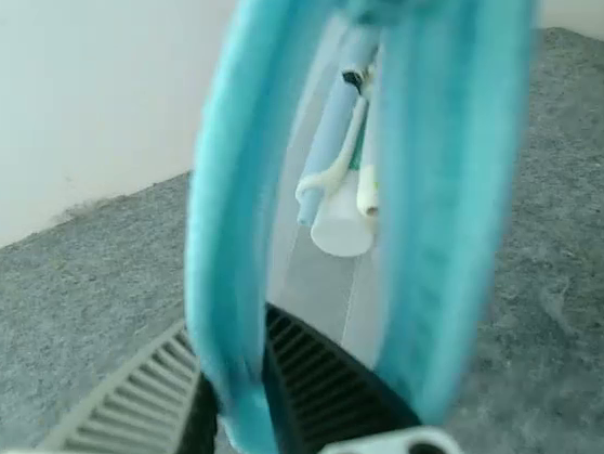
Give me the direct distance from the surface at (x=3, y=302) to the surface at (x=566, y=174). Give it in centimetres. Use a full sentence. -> Measured point to point, the surface at (x=3, y=302) and the surface at (x=566, y=174) are 43 centimeters apart.
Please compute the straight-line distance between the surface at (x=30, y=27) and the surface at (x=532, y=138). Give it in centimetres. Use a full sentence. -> The straight-line distance between the surface at (x=30, y=27) and the surface at (x=532, y=138) is 42 centimeters.
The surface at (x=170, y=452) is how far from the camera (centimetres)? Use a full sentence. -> From the lens, the surface at (x=170, y=452) is about 8 centimeters away.
